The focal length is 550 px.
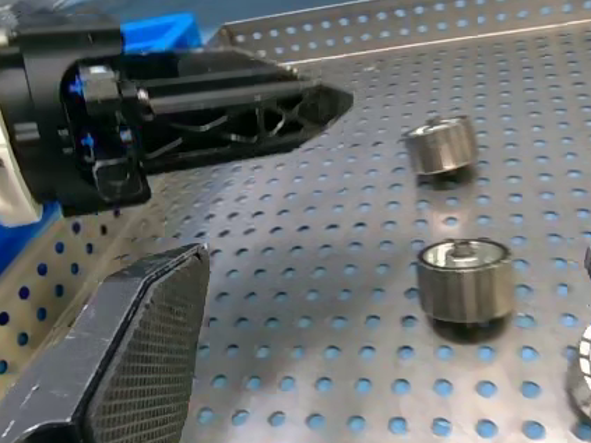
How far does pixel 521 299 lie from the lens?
8.44 inches

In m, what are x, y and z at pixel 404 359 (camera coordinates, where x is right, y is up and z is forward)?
(0.042, -0.053, 0.210)

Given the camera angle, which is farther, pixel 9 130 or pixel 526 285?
pixel 526 285

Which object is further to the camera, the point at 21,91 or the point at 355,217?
the point at 355,217

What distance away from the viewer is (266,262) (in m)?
0.276

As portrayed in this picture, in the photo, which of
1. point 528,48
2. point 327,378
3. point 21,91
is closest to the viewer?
point 21,91

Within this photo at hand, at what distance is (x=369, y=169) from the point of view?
12.37 inches

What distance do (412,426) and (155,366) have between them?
0.451 feet

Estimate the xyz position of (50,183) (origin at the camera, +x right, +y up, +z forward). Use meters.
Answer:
(-0.079, 0.012, 0.182)

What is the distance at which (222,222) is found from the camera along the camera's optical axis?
312 millimetres

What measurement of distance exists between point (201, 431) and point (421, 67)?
11.53 inches

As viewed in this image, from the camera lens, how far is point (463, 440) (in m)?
0.179

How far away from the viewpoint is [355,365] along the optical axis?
0.214 m

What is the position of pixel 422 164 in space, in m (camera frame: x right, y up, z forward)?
(0.065, 0.029, 0.279)

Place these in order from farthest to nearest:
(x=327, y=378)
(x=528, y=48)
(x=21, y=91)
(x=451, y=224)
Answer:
(x=528, y=48), (x=451, y=224), (x=327, y=378), (x=21, y=91)

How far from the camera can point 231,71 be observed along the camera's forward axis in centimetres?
19.1

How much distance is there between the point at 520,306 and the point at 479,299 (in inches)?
0.97

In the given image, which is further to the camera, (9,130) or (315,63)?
(315,63)

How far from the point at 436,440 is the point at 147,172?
0.132m

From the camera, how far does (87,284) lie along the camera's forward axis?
299 millimetres

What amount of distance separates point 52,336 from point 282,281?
0.114 metres

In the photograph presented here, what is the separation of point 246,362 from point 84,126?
4.42 inches

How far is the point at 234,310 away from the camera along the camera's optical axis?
0.839ft
